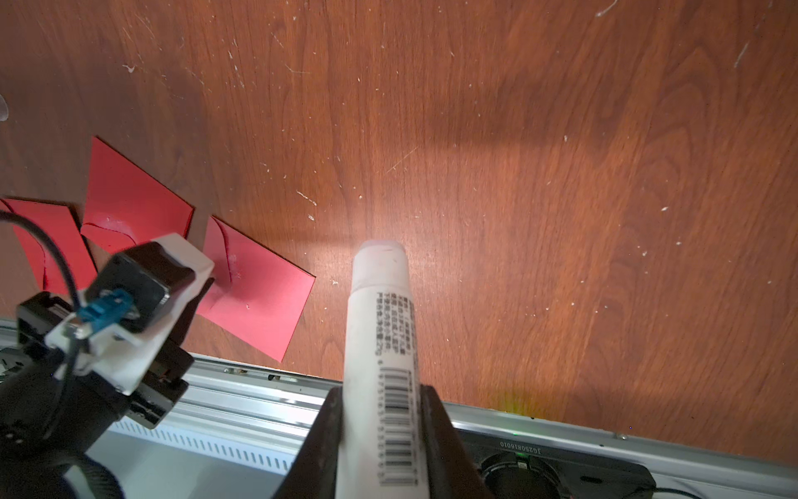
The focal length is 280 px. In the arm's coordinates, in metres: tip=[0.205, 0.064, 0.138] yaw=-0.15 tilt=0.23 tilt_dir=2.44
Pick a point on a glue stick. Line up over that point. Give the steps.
Glue stick: pixel (379, 329)
Where the gripper would land: (419, 256)
Offset right in the picture ≈ -0.002 m
Offset up in the picture ≈ 0.028 m, after correcting for the viewing angle (in raw pixels, the point is below the landing spot)
Picture right, in the arm's axes = (cos(yaw), sin(yaw)) = (cos(-0.15), sin(-0.15)) = (0.989, -0.149)
Picture up, in the arm's axes = (-sin(yaw), cos(yaw)) = (0.149, 0.989)
Move = offset right × picture right + offset up × picture up = -0.002 × (0.989, -0.149) + 0.028 × (0.149, 0.989) = (0.002, 0.028) m
Target = tip + move = (0.205, 0.064) + (0.002, 0.028) = (0.207, 0.092) m
Length of the move = √(0.002² + 0.028²) = 0.028 m
Already lined up (within 0.02 m)? 0.028 ≥ 0.02, so no
